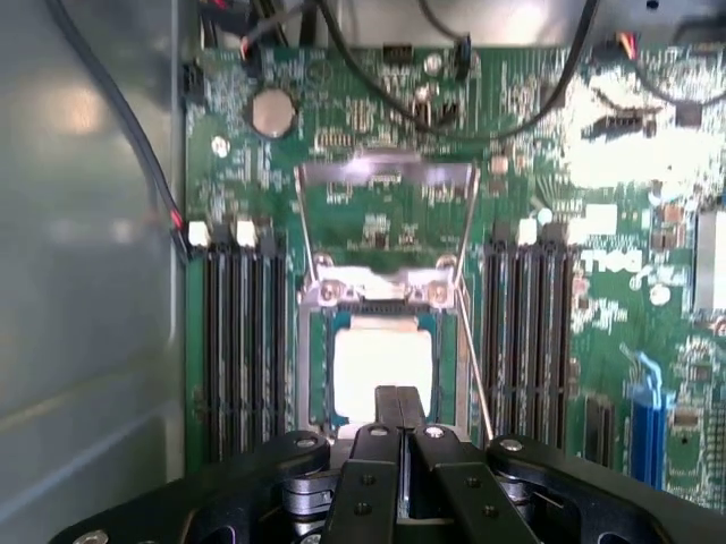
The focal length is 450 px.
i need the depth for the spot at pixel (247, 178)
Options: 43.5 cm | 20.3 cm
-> 20.3 cm
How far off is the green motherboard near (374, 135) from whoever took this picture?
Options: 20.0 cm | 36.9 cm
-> 20.0 cm
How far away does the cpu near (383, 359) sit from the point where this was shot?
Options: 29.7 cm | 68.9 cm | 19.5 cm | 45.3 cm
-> 19.5 cm
